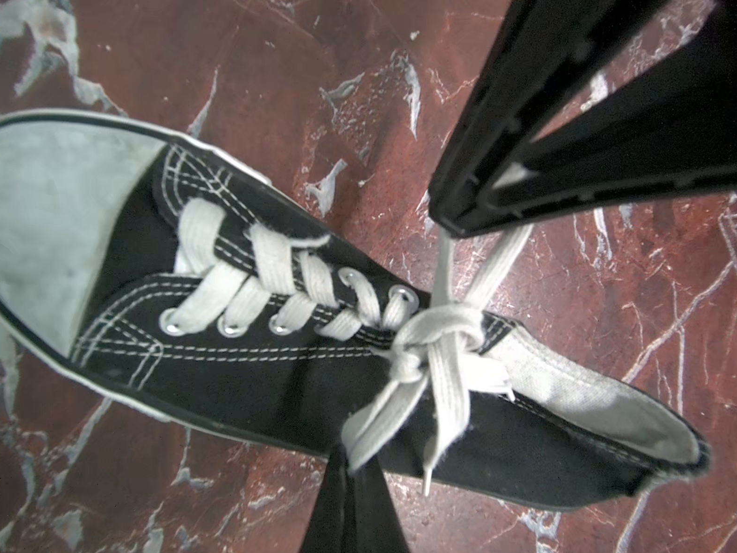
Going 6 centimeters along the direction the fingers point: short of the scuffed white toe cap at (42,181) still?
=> No.
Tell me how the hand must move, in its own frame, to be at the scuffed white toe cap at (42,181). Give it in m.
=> Left: 0.088 meters / up: 0.071 meters / forward: 0.029 meters.
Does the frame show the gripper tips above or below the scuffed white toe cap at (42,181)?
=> Below.
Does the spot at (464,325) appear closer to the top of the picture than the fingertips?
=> Yes.
